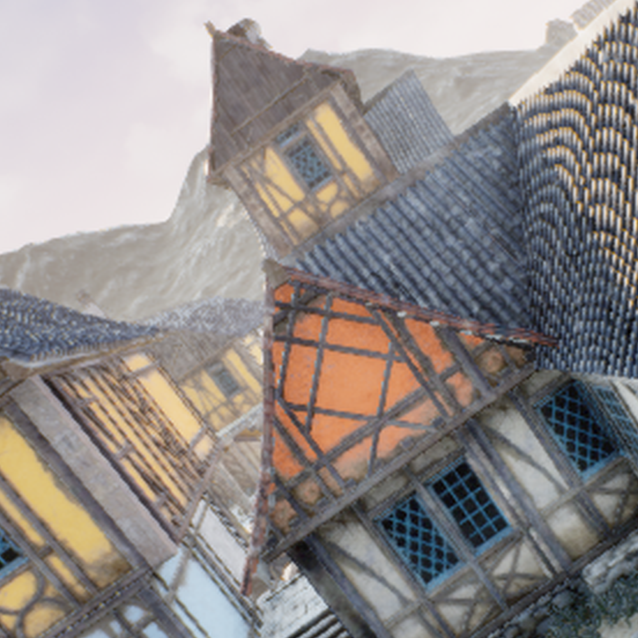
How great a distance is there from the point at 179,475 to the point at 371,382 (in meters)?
5.00

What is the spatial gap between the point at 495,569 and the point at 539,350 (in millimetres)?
3251

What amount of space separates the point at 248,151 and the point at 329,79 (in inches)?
117

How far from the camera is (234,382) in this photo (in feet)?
108

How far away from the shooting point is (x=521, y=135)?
1117 centimetres

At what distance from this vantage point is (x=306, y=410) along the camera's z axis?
9.31 metres

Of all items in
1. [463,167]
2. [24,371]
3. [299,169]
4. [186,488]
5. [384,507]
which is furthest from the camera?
[299,169]

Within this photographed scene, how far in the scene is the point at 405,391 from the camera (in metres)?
9.39

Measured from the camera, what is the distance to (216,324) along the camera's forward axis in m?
33.6

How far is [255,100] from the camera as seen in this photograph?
21786mm

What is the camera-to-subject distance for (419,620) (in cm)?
996

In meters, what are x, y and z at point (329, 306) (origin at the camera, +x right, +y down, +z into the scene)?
(0.17, -0.12, 9.29)

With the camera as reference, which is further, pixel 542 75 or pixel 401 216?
pixel 401 216

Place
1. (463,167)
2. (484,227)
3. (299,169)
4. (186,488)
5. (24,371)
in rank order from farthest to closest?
(299,169) > (186,488) > (463,167) > (484,227) > (24,371)

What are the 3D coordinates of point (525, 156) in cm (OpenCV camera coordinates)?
(308, -234, 1095)

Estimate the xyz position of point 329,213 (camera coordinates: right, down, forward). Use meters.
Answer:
(0.42, -2.90, 21.80)

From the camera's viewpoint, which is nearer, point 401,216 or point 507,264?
point 507,264

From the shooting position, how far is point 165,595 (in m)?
10.4

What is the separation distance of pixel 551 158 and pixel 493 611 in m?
6.32

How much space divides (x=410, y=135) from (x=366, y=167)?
5.29 m

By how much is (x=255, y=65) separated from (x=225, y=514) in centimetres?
1239

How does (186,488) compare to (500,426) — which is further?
(186,488)

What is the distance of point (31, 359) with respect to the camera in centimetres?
888
